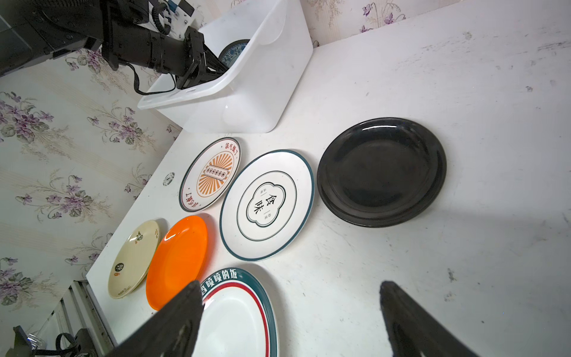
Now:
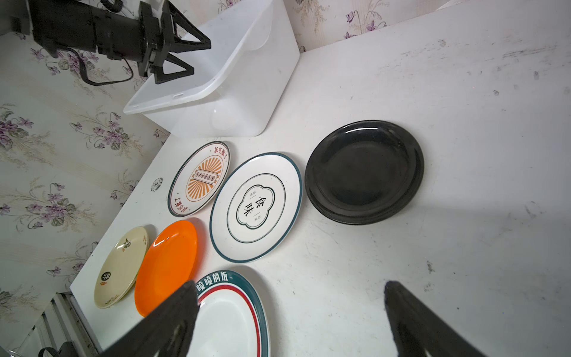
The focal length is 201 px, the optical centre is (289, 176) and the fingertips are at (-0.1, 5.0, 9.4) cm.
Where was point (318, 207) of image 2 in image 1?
[330, 207]
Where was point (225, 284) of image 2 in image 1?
[234, 282]
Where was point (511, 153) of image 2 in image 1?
[547, 155]
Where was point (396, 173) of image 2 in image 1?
[416, 174]
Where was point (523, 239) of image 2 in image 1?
[560, 251]
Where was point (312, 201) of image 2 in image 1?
[324, 201]
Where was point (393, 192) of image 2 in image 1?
[412, 194]
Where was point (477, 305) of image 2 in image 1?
[505, 319]
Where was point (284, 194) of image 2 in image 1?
[295, 192]
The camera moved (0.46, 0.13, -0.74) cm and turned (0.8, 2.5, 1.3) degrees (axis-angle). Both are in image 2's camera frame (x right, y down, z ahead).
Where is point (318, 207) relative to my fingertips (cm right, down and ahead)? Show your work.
Match in image 1: (330, 207)
Lens distortion: small
With the camera's turn undone = (330, 207) rotated by (-0.8, -2.5, -1.3) degrees = (322, 209)
Parallax in x = 322 - 318 = 4 px, too small to triangulate
Depth by eye ≈ 26.6 cm
Right of the camera ≈ 3.8 cm
Down from the camera ≈ 3.8 cm
Offset = (right, down, depth) - fingertips = (3.8, 3.8, 26.6) - (-0.1, 5.0, 9.4) = (3.9, -1.2, 17.2) cm
Would the fingertips close on that exact spot? no
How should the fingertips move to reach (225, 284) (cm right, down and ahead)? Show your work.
Match in image 1: (234, 282)
Lens distortion: small
With the camera's turn undone = (234, 282) rotated by (-0.8, -2.5, -1.3) degrees = (227, 288)
Parallax in y = 288 - 284 = 4 px, too small to triangulate
Depth by eye ≈ 28.2 cm
Right of the camera ≈ -9.0 cm
Down from the camera ≈ 14.3 cm
Offset = (right, down, depth) - fingertips = (-9.0, 14.3, 28.2) - (-0.1, 5.0, 9.4) = (-8.9, 9.3, 18.8) cm
Would the fingertips close on that exact spot? no
